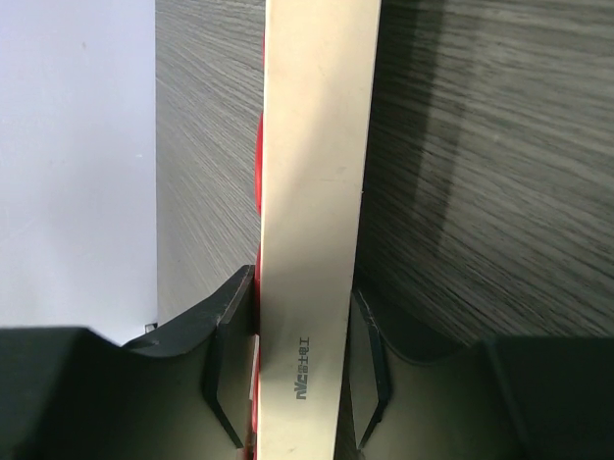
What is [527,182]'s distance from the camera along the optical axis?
0.301 ft

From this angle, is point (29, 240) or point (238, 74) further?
point (29, 240)

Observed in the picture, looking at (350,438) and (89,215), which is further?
(89,215)

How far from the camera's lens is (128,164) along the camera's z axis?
0.44 m

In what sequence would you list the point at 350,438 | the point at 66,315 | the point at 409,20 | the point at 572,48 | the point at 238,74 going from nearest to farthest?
1. the point at 572,48
2. the point at 409,20
3. the point at 350,438
4. the point at 238,74
5. the point at 66,315

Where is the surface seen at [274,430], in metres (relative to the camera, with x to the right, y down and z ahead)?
(-0.011, 0.069, 0.131)

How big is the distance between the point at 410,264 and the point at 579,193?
55 mm

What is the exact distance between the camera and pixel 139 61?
15.33 inches

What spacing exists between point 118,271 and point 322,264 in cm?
47.6

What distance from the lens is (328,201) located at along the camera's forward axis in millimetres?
105

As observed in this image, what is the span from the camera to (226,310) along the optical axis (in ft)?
0.31

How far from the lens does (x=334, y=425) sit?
0.433 feet

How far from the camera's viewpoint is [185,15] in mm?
268

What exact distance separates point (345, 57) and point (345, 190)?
0.109 feet

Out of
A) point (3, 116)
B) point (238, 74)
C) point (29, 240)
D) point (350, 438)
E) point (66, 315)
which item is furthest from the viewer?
point (66, 315)

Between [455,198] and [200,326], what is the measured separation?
0.08 m

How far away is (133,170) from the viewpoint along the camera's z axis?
0.45 meters

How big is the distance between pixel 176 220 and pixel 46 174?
166 mm

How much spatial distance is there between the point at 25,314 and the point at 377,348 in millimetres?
545

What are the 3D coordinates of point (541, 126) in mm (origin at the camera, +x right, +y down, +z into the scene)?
(54, -24, 87)

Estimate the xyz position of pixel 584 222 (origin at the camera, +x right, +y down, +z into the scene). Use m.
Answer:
(0.061, -0.002, 0.083)

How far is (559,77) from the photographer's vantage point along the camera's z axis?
8.3cm

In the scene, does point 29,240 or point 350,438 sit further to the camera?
point 29,240
